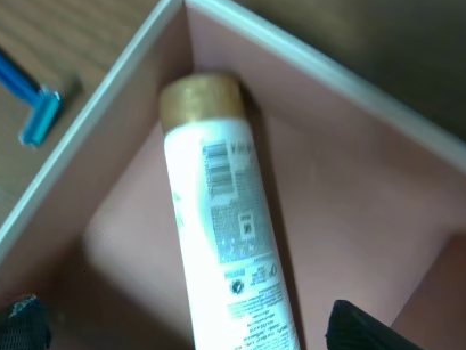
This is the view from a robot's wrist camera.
Question: If you convert top-origin pixel y to y-up coordinates using y' = height - y, which has the larger y', the gold cap at column 202, row 97 or the tube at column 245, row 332?
Answer: the gold cap

Question: Trimming the image upward from its lower edge, which of the tube or the gold cap at column 202, row 97 is the last to be trimmed off?
Answer: the gold cap

